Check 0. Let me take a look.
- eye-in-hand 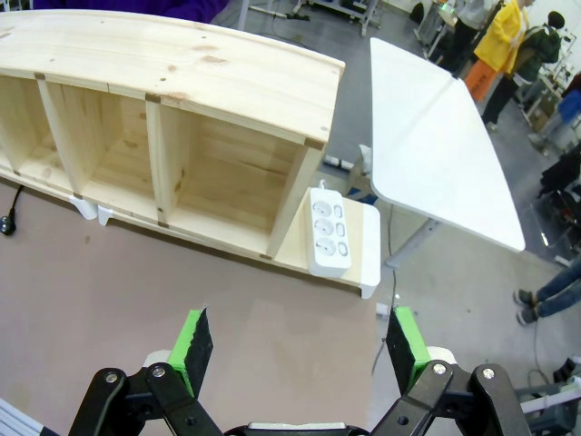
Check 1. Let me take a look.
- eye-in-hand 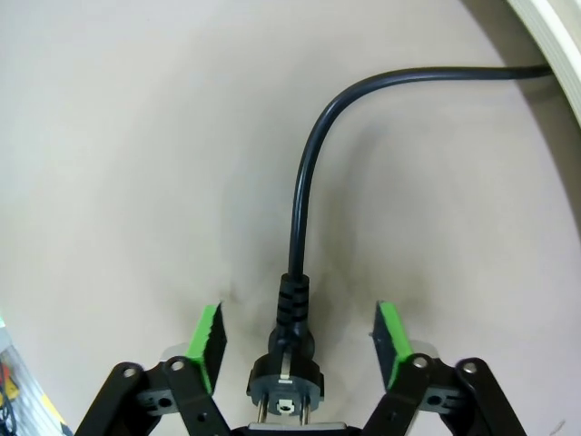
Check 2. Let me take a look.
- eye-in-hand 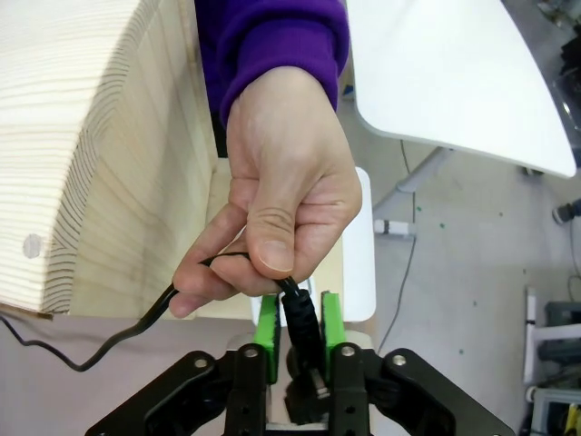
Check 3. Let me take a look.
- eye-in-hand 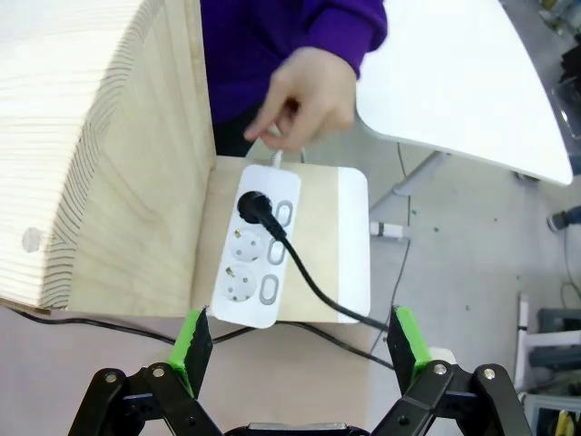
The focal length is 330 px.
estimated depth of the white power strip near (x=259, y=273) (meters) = 0.33
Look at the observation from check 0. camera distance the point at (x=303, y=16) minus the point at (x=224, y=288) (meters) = 3.18
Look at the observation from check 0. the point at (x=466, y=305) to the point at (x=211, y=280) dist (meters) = 1.80
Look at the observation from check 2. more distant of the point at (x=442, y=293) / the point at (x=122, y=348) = point at (x=442, y=293)
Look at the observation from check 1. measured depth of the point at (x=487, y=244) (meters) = 0.15
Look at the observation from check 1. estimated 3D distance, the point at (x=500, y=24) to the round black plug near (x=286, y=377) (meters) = 0.22
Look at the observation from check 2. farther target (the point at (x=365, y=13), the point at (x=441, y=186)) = point at (x=441, y=186)
